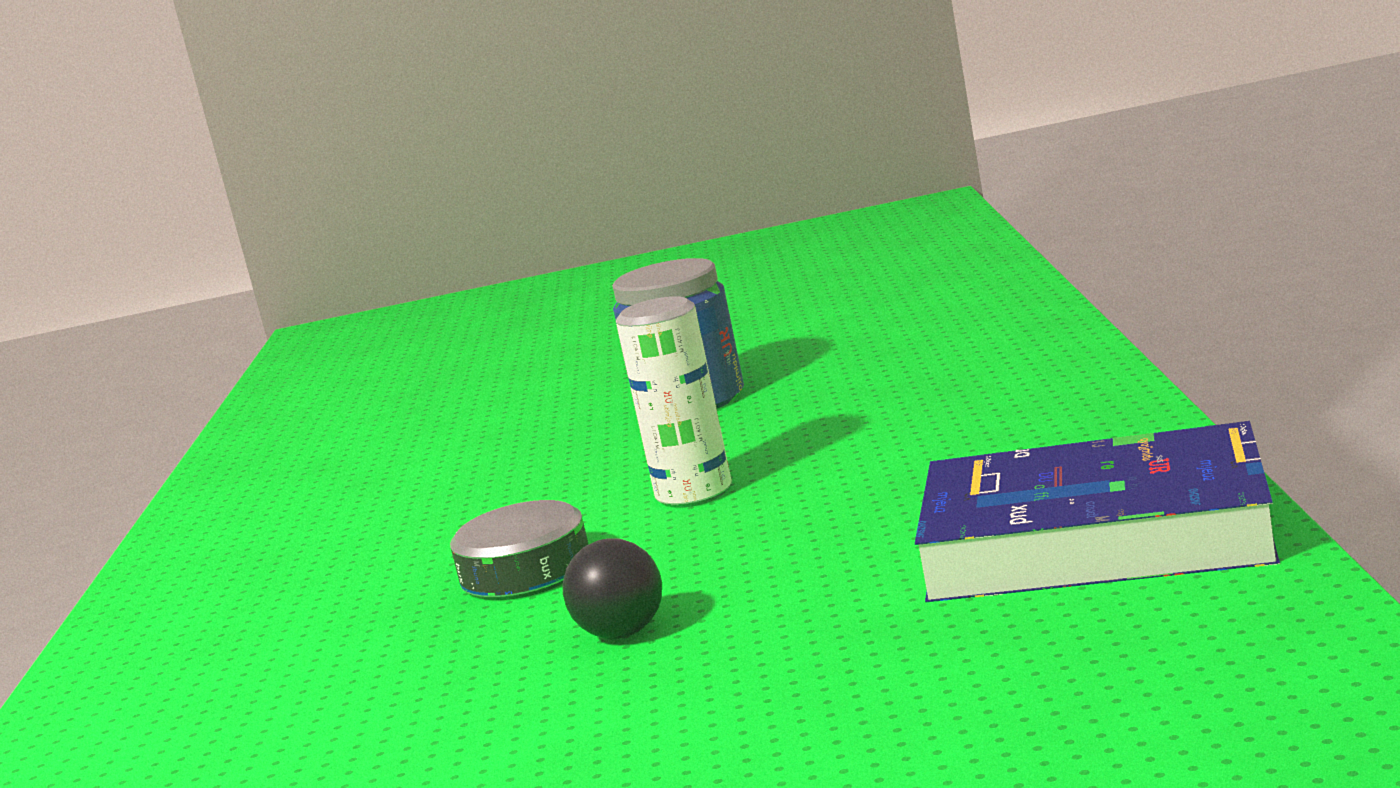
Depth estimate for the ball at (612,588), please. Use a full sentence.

The z-distance from the camera to the ball at (612,588) is 103.9 centimeters.

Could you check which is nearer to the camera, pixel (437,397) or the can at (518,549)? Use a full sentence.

In the comparison between pixel (437,397) and the can at (518,549), the closer to the camera is the can at (518,549).

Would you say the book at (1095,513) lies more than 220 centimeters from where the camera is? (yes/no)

No

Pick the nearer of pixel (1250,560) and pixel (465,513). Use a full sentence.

In the depth comparison of pixel (1250,560) and pixel (465,513), the closer one is pixel (1250,560).

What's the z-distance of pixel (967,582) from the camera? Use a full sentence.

The camera is separated from pixel (967,582) by 102.5 centimeters.

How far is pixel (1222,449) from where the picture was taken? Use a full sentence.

Pixel (1222,449) has a depth from the camera of 106.3 centimeters.

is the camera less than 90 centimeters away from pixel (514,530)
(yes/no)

No

